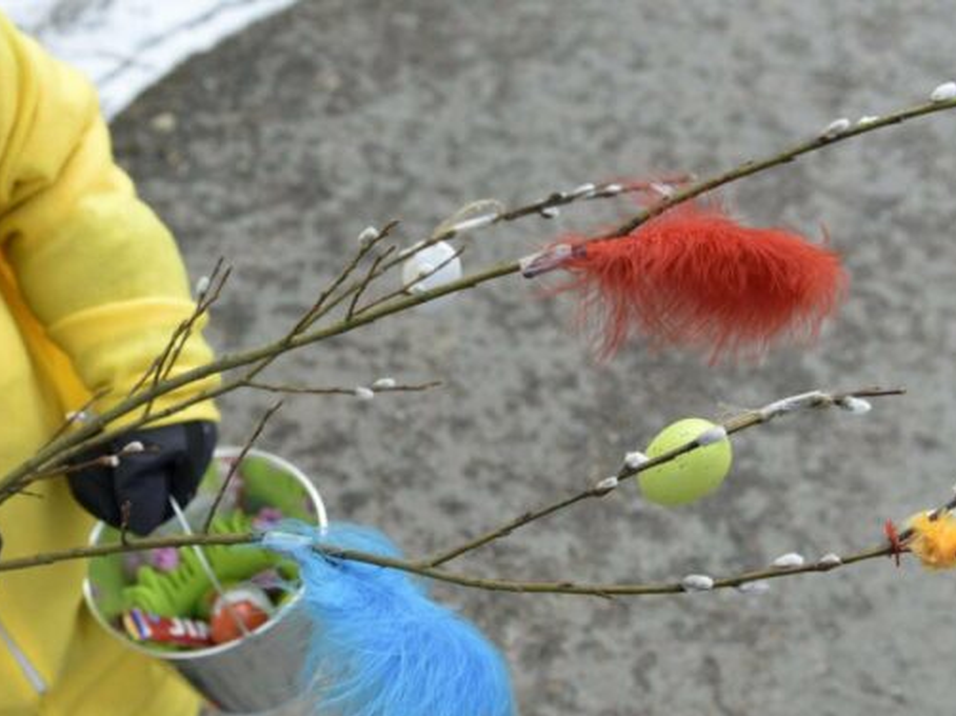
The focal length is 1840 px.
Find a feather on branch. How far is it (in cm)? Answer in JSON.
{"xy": [701, 282], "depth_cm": 85.5}
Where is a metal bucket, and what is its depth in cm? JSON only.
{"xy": [240, 657], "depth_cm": 103.3}
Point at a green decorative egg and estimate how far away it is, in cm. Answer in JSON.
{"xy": [684, 467], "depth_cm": 83.7}
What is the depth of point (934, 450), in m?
1.618
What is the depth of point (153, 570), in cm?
115.6
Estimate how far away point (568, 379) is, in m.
1.688
